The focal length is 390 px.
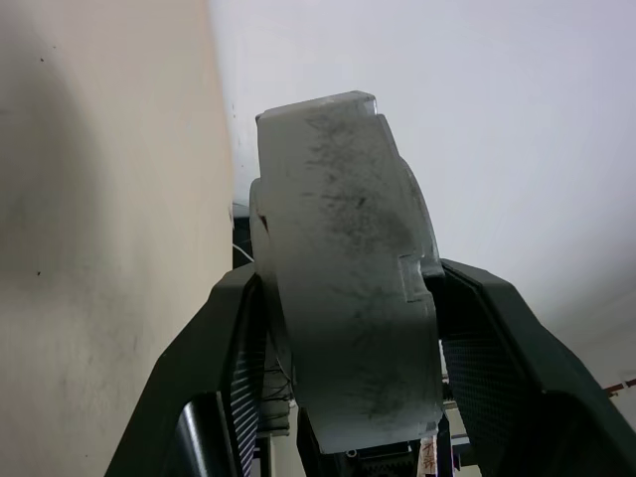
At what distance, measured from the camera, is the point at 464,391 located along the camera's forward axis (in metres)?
0.081

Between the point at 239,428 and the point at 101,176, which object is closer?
the point at 239,428

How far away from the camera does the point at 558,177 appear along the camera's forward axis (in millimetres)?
864

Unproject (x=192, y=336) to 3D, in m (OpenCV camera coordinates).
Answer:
(-0.023, 0.017, 0.071)

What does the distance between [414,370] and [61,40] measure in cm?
19.6

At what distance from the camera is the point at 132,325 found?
223 mm

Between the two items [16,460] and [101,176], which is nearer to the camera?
[16,460]

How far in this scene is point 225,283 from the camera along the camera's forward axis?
3.39 inches

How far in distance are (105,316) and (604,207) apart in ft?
3.613

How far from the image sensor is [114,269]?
0.206 m

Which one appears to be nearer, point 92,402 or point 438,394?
point 438,394

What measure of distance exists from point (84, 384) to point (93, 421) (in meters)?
0.019

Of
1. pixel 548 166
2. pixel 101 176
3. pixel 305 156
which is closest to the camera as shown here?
pixel 305 156

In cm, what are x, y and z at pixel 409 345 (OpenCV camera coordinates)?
(1.8, 2.1, 7.7)

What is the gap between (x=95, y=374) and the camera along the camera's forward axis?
0.178 metres

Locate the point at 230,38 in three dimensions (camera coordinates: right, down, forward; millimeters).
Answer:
(-127, -293, 563)

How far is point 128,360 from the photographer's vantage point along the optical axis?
215 mm

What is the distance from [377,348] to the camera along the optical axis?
7.6cm

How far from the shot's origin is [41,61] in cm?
15.4

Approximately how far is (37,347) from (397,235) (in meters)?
0.135

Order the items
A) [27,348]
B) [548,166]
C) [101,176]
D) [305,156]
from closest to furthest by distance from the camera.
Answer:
[305,156]
[27,348]
[101,176]
[548,166]

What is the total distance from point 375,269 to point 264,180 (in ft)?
0.104

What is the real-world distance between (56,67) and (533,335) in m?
0.199
